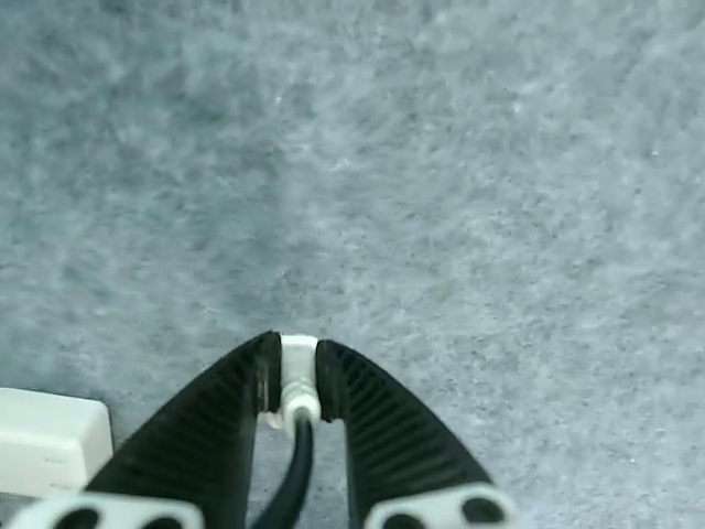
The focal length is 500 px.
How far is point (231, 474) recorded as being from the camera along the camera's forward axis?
0.282 ft

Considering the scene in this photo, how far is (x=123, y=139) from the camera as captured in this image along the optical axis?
153mm

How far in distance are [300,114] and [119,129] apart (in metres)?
0.06

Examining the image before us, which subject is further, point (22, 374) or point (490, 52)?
point (22, 374)

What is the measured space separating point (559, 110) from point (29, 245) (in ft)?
0.57

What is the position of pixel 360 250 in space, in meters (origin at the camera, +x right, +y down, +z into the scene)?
(0.005, -0.003, 0.163)

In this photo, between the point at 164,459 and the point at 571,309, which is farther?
the point at 571,309

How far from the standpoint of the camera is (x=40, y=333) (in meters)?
0.18

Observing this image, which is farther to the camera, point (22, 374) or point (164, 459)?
point (22, 374)

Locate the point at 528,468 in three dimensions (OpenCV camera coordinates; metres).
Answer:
(0.070, 0.080, 0.192)

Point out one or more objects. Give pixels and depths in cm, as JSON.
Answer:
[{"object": "plug", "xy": [299, 375], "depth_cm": 12.5}]

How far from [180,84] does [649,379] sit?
0.18 meters

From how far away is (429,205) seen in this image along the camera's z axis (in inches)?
6.10

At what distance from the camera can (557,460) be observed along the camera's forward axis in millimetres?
189

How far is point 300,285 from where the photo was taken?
169mm

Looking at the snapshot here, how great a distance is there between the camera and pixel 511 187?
15.1 cm

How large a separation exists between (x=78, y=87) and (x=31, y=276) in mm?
70

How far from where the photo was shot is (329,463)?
20.0 cm
